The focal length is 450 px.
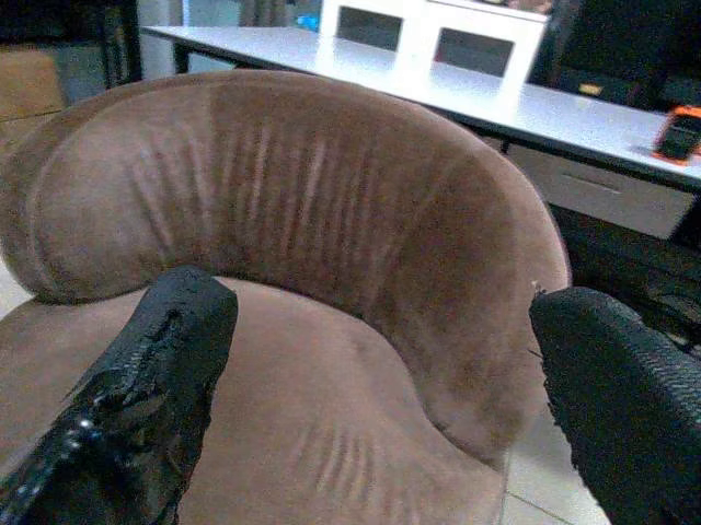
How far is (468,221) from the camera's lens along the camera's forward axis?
2.116 ft

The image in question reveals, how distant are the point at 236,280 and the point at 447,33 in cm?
101.6

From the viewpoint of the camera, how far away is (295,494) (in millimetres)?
502

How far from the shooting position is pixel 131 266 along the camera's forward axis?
0.758m

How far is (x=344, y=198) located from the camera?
75.9 centimetres

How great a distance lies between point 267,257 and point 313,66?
0.443 metres

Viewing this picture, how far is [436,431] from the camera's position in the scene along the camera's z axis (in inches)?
24.85

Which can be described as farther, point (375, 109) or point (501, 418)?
point (375, 109)

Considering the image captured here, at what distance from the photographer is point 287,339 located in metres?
0.711

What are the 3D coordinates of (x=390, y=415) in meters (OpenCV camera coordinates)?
(0.057, 0.221, 0.630)

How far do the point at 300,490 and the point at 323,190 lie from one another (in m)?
0.462

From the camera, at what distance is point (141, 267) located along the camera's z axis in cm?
77.2

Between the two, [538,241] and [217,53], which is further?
[217,53]

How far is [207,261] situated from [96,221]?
19.8 centimetres

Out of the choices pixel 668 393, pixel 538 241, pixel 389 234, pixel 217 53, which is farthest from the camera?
pixel 217 53

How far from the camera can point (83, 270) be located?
27.74 inches

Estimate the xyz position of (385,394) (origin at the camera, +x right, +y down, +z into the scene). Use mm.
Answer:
(52, 201, 662)

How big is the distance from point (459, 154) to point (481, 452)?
1.441 feet

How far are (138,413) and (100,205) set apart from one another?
738 mm

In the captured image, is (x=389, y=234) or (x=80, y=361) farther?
(x=389, y=234)

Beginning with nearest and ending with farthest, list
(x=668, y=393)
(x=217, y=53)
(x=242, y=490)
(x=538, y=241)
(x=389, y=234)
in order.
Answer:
(x=668, y=393), (x=242, y=490), (x=538, y=241), (x=389, y=234), (x=217, y=53)

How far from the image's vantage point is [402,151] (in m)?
0.736

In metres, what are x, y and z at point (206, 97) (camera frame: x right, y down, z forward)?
(-0.250, -0.281, 0.773)
